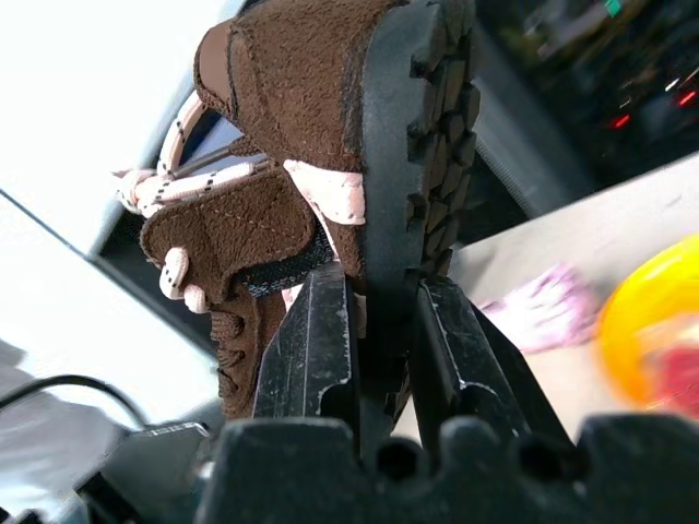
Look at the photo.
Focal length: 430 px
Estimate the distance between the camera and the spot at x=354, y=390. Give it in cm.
6.3
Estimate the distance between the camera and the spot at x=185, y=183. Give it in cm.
13.0
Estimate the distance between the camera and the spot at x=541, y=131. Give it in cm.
77.5
